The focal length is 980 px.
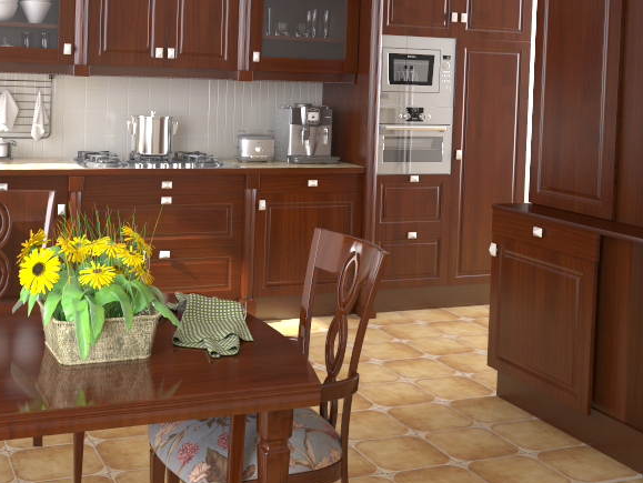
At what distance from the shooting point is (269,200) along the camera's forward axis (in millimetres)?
5117

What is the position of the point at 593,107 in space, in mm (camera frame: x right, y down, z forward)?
(1027, -507, 3706)

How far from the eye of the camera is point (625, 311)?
137 inches

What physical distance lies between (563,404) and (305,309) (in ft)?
5.98

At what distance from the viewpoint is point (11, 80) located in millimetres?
4987

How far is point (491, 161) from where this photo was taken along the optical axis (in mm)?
5652

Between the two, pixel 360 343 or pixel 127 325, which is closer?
pixel 127 325

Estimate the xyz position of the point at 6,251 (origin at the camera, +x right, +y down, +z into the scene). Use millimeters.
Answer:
(-1477, 46, 4600)

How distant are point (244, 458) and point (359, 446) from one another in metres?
1.64

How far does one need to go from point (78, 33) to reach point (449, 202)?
7.40ft

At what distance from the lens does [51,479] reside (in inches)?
126

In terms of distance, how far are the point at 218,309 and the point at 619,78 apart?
6.76 feet

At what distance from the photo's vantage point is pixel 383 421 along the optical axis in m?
3.84

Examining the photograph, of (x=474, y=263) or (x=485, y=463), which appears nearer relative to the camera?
(x=485, y=463)

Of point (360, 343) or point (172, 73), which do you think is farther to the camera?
point (172, 73)

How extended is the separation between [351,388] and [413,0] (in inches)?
143

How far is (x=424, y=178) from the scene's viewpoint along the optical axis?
18.0 ft

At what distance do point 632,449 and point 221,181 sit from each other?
7.82 ft

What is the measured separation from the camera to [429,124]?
215 inches

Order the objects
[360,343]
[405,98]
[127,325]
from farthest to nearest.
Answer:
1. [405,98]
2. [360,343]
3. [127,325]

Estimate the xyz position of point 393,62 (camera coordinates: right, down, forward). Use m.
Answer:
(0.40, -0.97, 5.29)

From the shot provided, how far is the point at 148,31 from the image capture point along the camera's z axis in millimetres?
4819

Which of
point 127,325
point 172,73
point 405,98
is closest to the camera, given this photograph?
point 127,325
